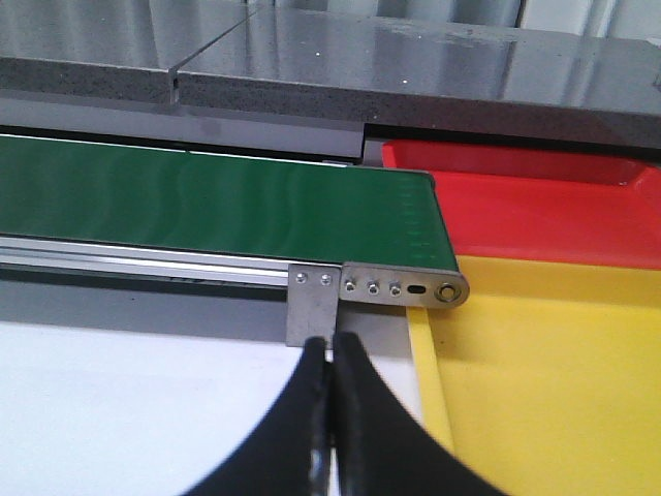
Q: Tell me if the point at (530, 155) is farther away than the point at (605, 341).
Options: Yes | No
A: Yes
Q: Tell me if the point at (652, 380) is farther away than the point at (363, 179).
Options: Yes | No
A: No
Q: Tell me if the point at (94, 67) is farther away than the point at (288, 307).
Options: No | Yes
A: Yes
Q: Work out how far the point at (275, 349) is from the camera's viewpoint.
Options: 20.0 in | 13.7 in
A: 13.7 in
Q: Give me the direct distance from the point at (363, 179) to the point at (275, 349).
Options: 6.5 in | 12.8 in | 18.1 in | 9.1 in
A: 6.5 in
